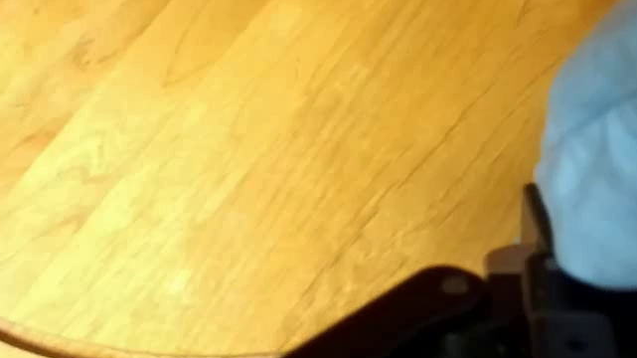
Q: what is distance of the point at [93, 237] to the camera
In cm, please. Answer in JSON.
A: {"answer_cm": 32.0}
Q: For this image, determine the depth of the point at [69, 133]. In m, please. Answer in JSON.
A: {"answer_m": 0.348}
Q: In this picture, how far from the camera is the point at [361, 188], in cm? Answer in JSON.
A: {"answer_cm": 26.6}
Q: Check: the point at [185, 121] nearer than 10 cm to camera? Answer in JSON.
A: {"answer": false}
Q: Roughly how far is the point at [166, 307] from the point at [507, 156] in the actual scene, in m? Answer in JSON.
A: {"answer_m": 0.141}
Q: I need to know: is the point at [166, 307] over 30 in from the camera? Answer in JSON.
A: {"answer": false}
